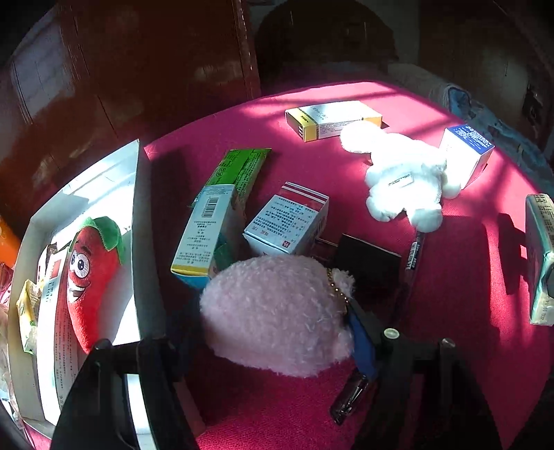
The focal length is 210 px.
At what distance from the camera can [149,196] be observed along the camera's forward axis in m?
0.18

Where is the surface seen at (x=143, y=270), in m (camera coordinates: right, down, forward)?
(-0.084, 0.023, 0.117)

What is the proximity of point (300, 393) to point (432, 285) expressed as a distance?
112 millimetres

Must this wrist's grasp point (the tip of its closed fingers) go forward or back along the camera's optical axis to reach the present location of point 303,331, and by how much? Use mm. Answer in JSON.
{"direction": "back", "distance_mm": 51}

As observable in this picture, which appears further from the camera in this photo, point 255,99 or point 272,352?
point 255,99

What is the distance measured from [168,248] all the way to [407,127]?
335 millimetres

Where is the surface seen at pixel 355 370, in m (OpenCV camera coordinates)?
(0.044, 0.075, 0.094)

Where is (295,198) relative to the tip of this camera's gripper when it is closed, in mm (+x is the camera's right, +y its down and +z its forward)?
(13, -57, 0)

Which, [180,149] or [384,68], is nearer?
[180,149]

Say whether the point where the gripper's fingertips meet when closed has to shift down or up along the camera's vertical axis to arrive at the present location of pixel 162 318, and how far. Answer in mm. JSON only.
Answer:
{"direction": "down", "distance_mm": 19}

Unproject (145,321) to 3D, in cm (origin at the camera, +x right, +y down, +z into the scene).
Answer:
(-6.8, 4.6, 9.0)

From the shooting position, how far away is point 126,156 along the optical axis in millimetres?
214

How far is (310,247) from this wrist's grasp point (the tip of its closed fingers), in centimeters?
3.5

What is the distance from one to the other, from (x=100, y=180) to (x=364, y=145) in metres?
0.32

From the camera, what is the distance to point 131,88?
8.03 inches

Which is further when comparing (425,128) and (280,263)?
(425,128)

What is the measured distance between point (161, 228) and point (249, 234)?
0.326ft

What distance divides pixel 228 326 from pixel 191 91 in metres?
0.34

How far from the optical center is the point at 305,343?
78 millimetres

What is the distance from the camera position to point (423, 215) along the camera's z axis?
0.12 m

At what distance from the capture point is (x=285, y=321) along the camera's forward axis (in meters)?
0.08

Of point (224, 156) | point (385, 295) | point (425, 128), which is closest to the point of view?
point (385, 295)

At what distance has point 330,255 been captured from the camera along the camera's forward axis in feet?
0.46

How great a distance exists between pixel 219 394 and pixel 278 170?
187 millimetres

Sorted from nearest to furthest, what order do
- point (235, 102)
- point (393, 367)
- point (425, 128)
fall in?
point (393, 367) < point (425, 128) < point (235, 102)

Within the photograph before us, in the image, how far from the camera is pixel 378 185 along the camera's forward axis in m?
0.14

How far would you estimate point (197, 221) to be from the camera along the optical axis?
0.12 metres
